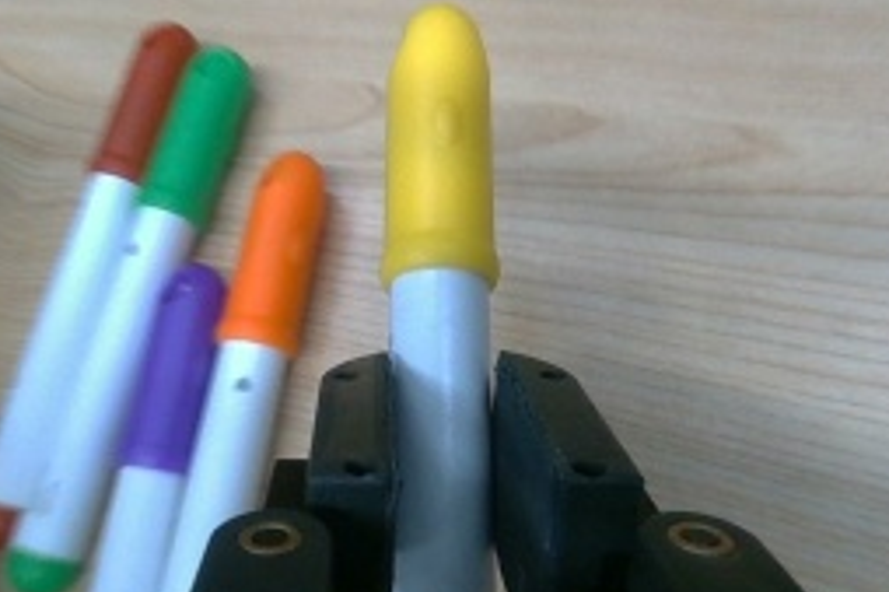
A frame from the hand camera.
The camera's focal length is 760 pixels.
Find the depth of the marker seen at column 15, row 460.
167 mm
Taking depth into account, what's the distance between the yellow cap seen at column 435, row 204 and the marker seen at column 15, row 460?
113 mm
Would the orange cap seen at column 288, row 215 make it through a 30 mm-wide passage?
yes
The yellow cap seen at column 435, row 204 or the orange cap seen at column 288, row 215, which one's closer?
the yellow cap
